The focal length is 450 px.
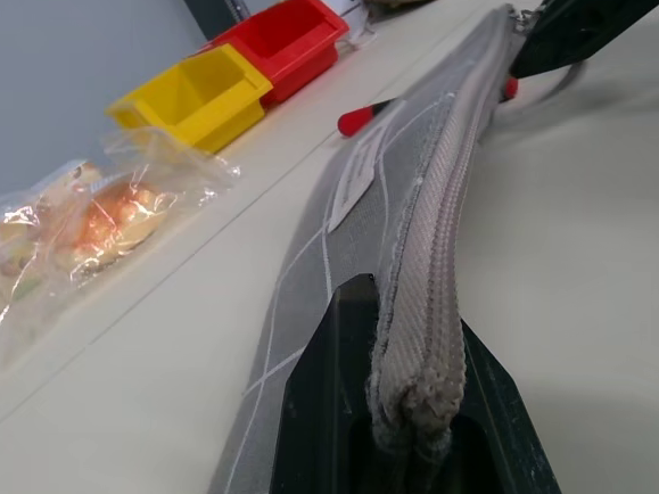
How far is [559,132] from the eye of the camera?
0.686 ft

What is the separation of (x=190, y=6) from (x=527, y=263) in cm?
100.1

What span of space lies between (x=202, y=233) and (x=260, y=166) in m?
0.085

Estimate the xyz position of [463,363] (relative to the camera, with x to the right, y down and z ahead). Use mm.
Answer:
(19, 16, 62)

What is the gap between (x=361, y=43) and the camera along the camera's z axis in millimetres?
537

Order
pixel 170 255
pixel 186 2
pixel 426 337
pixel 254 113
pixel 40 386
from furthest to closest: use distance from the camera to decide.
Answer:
pixel 186 2, pixel 254 113, pixel 170 255, pixel 40 386, pixel 426 337

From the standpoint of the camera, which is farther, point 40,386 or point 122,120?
point 122,120

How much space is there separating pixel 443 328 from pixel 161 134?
0.379 metres

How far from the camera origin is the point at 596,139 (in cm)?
19.3

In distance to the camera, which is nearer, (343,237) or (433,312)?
(433,312)

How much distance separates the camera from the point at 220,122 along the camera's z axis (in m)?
0.443

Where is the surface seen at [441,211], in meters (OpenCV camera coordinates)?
(0.019, -0.006, 0.077)

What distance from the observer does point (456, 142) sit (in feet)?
0.320

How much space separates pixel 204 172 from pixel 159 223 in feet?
0.182

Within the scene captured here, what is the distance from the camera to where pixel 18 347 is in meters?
0.320

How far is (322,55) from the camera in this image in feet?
1.664

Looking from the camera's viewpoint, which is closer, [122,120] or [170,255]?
[170,255]

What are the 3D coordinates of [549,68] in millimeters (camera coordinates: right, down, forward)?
(95, -78, 193)

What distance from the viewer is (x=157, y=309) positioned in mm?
270

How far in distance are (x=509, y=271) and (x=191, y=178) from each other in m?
0.289

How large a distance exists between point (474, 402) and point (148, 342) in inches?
8.70

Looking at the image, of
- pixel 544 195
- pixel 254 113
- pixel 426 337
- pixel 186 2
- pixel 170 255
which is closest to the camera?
pixel 426 337

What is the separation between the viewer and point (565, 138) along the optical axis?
204 mm
